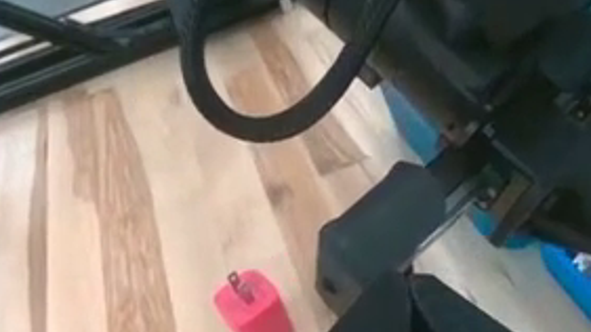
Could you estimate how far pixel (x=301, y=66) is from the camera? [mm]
Around 661 mm.
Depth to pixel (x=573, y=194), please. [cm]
Maybe 19.8 cm.
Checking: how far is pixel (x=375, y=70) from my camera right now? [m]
0.229 m from the camera.
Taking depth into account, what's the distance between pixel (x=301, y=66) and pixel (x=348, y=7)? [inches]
My estimate is 17.6 in.
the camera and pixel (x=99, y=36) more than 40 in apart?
No.
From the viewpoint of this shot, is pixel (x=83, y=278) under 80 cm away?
Yes.
